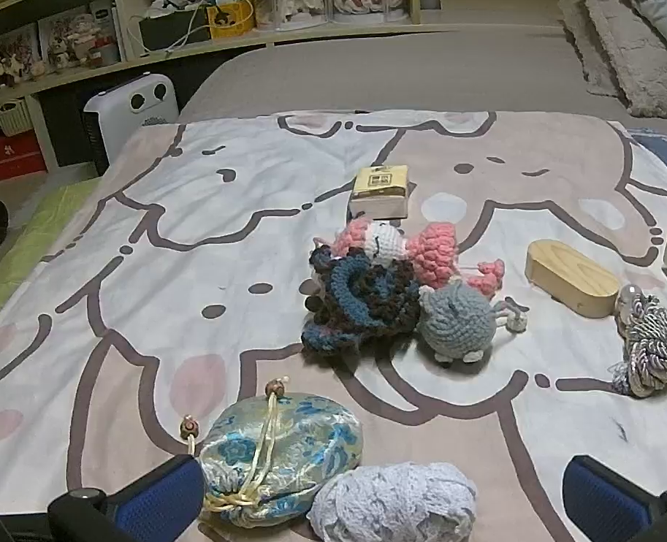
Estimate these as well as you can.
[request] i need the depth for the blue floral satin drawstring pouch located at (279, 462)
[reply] 268 mm
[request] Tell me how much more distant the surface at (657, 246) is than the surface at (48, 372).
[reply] 91 mm
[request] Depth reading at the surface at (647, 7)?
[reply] 779 mm
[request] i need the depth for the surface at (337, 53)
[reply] 1058 mm
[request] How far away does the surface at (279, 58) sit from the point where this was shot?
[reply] 1069 mm
